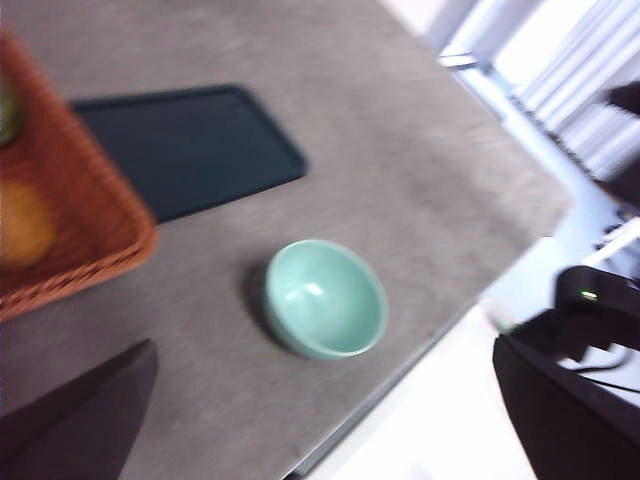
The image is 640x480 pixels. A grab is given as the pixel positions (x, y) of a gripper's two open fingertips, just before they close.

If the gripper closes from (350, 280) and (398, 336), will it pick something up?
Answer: No

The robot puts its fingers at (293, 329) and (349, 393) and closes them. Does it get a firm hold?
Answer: No

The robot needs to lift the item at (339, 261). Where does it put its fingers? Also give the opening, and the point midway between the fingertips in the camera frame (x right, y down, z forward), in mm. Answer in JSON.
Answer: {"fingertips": [[311, 302], [386, 346]], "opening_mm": 89, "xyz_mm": [22, 84, 446]}

